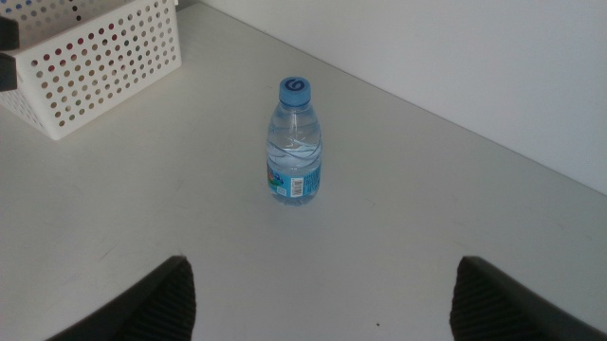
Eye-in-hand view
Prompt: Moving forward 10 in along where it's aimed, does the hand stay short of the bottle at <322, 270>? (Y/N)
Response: Y

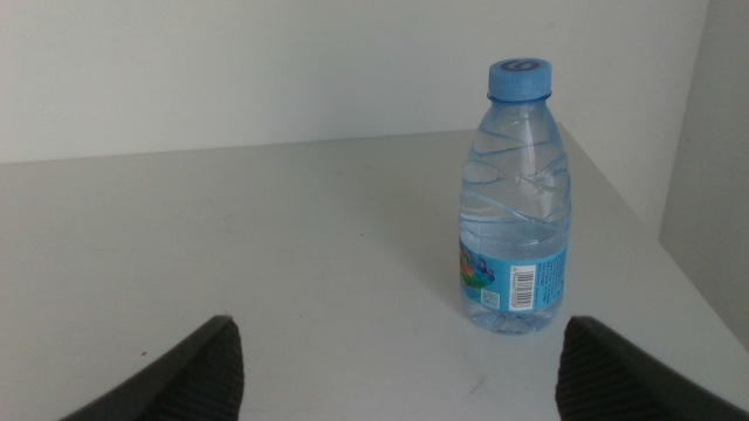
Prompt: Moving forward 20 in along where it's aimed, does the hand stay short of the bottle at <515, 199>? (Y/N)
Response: N

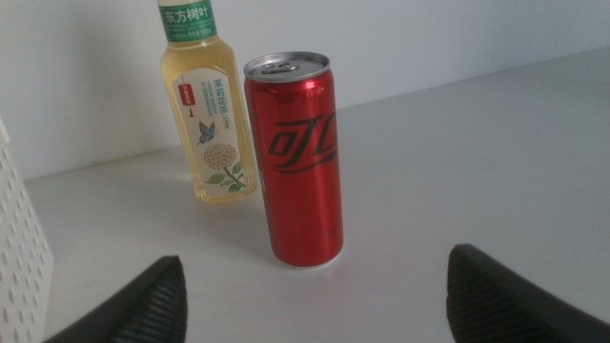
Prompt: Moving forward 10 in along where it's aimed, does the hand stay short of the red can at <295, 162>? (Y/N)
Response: N

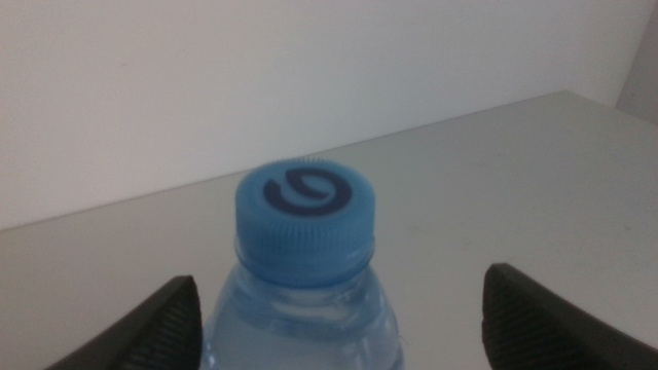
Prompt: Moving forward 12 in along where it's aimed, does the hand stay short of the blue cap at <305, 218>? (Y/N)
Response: N

